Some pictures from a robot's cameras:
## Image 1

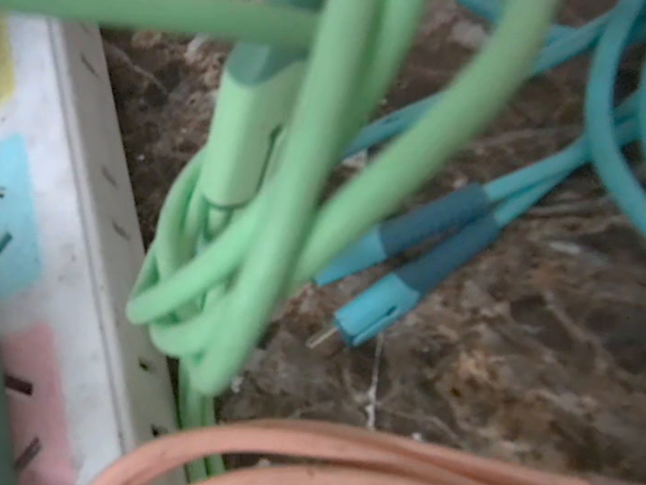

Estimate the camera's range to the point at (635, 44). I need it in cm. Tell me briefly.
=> I'd estimate 14.0 cm.
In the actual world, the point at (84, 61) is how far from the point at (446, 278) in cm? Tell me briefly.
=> roughly 9.1 cm
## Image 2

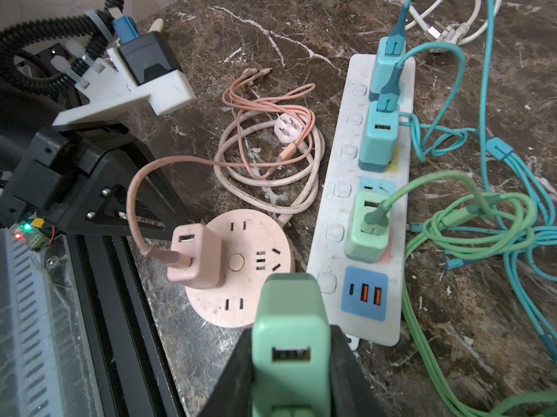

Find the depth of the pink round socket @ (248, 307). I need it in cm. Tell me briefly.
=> 19.9 cm or so.
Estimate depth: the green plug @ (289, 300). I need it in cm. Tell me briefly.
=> About 8.8 cm from the camera.
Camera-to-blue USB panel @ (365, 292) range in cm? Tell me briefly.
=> About 18.6 cm.
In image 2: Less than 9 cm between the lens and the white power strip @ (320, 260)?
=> No.
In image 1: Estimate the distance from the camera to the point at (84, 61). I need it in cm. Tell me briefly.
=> About 14.2 cm from the camera.
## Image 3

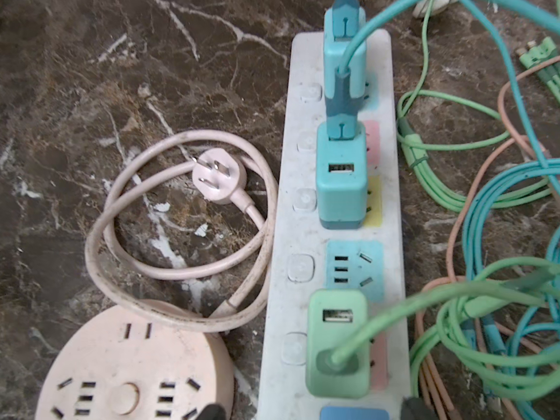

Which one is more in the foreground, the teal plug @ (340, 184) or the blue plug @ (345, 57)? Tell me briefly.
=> the blue plug
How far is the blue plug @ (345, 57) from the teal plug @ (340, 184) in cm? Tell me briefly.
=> Close to 5.2 cm.
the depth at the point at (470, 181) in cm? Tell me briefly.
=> That's 22.6 cm.
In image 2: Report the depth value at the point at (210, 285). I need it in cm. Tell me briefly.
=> The camera is 19.3 cm from the point at (210, 285).
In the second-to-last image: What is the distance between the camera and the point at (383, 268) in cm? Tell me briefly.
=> Approximately 18.9 cm.
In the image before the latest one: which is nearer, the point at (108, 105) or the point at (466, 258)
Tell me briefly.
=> I'd say the point at (466, 258).
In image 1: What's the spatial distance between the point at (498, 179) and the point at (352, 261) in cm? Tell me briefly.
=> Roughly 2.7 cm.
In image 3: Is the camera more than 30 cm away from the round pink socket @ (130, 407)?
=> No.
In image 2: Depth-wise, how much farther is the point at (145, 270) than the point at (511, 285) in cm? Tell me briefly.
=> Approximately 7.6 cm.
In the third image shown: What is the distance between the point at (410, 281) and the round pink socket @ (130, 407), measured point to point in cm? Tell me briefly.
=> Close to 17.4 cm.
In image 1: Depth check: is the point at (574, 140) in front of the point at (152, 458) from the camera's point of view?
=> No.
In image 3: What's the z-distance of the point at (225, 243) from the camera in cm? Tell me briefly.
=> It's about 24.0 cm away.
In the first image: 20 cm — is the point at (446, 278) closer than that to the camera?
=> Yes.
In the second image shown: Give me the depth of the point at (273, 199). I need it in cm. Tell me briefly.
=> Roughly 26.6 cm.
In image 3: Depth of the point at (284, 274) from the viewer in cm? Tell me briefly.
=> Estimated at 19.1 cm.
